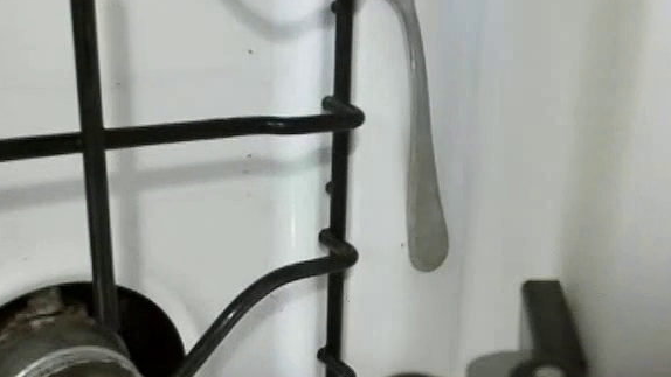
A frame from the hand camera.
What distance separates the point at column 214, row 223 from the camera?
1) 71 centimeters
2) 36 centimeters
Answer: 2) 36 centimeters
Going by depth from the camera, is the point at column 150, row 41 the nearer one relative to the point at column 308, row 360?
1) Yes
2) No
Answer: 1) Yes
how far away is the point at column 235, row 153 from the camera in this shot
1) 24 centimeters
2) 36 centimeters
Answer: 2) 36 centimeters
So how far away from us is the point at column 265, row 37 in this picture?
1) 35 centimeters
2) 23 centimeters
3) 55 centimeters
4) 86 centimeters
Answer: 1) 35 centimeters
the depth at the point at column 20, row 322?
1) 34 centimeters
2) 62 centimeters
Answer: 1) 34 centimeters
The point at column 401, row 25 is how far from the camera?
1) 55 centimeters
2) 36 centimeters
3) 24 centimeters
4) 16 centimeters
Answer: 2) 36 centimeters
